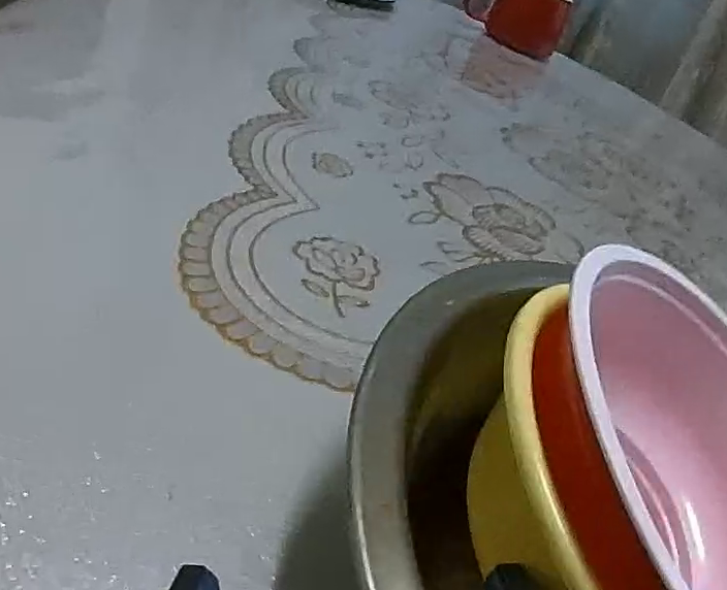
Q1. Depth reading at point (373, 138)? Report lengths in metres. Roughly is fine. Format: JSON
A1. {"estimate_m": 0.34}

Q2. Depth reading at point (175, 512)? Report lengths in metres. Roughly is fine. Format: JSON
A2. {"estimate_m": 0.14}

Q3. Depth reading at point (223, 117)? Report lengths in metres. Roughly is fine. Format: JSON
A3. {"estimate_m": 0.30}

